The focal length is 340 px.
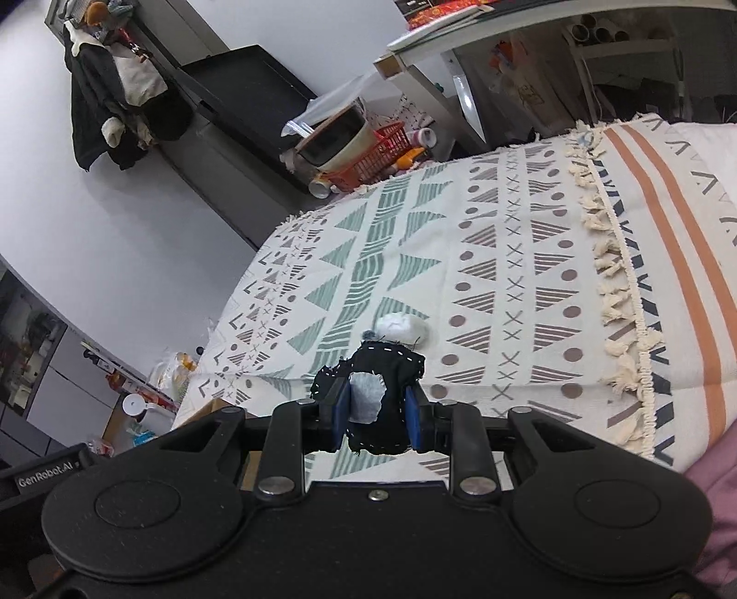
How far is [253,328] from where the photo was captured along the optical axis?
0.610m

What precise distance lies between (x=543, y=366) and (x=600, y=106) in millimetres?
751

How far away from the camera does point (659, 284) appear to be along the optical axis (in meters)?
0.234

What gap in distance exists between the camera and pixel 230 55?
77.2cm

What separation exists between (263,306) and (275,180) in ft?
1.367

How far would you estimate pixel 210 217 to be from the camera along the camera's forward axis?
1.626m

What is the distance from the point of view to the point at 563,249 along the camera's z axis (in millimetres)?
333

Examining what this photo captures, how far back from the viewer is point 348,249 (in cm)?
57.1

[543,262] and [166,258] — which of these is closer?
[543,262]

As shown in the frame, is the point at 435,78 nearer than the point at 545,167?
No

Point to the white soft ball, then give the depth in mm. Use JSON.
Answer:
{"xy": [401, 327], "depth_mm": 339}

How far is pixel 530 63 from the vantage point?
22.76 inches

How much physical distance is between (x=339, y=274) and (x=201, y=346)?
1.280m

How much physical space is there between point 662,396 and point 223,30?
1.383m

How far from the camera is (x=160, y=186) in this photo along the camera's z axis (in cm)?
138.8

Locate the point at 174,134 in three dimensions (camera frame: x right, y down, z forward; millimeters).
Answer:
(-863, -718, 1146)

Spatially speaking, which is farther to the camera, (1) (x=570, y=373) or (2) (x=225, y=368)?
(2) (x=225, y=368)

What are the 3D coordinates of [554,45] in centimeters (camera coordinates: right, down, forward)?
(40.7, -59.3, 54.5)
